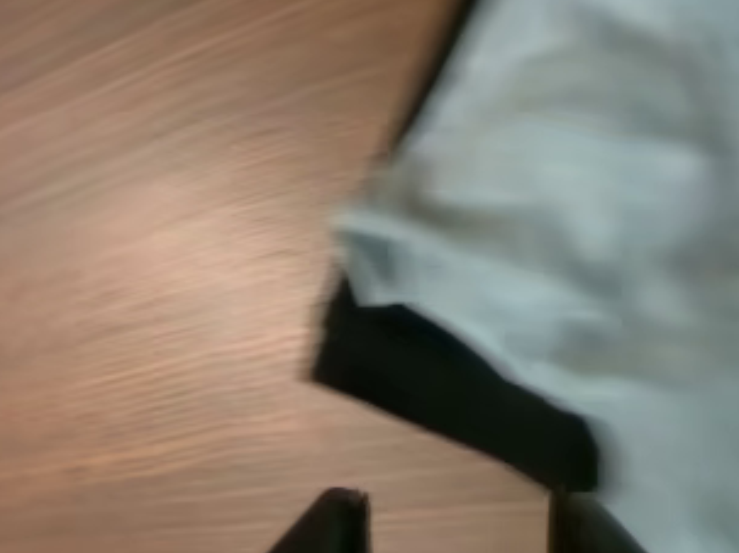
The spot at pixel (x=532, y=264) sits 19.9 cm from the camera.
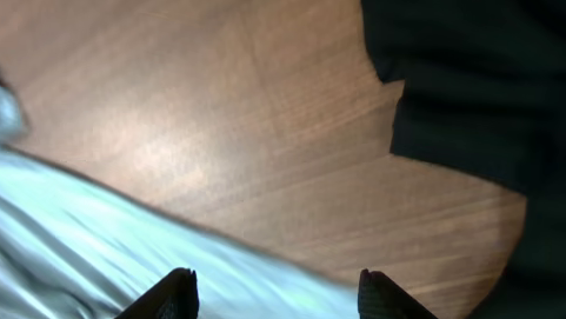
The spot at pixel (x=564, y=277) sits 20.7 cm from the camera.
